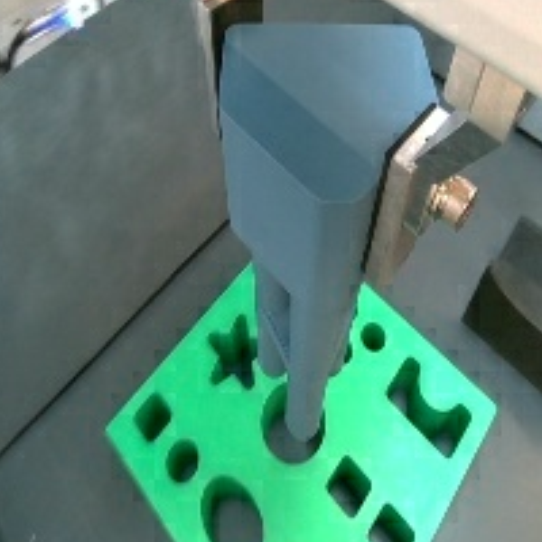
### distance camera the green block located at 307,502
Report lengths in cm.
31.9 centimetres

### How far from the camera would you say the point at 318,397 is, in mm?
215 millimetres

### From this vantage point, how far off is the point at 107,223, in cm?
40.0 centimetres

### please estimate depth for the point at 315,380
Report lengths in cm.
19.8 centimetres

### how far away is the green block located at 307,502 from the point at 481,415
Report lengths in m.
0.150 metres

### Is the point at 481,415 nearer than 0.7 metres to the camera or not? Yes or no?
yes

